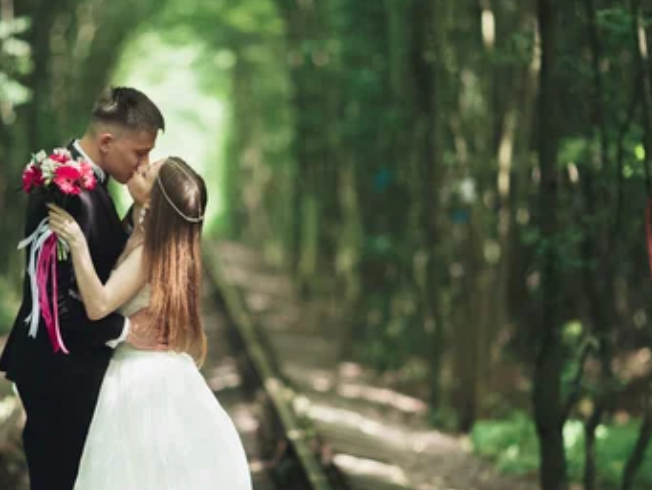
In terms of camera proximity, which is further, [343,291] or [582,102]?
[343,291]

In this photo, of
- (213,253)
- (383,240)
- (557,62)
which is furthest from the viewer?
(213,253)

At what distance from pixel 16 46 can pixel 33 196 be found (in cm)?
1463

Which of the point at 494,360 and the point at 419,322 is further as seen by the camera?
the point at 419,322

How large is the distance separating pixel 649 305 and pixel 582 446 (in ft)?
10.4

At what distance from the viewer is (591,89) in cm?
986

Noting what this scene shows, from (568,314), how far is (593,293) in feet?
21.7

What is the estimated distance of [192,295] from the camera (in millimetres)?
5918

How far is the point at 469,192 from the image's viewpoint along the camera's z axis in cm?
1371

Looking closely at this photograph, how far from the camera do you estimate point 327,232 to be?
79.1 ft

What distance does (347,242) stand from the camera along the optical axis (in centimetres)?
2290

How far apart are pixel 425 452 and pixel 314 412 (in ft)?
3.97

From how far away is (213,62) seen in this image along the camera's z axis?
42618 mm

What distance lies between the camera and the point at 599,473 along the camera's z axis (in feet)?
37.8

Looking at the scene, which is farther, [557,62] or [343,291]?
[343,291]

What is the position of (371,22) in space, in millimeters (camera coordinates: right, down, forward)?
(569, -2770, 19114)

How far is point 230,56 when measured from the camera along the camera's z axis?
132 feet

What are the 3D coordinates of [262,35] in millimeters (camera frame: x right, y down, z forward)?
(-1295, -4296, 31423)

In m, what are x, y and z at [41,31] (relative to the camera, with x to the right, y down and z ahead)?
(-4.29, -3.21, 22.90)

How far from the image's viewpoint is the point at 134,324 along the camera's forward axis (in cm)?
592

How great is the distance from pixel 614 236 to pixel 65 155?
4.93 m

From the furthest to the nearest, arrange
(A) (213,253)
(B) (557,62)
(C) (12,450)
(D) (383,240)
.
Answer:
(A) (213,253)
(D) (383,240)
(C) (12,450)
(B) (557,62)

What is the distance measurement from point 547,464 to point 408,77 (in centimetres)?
816
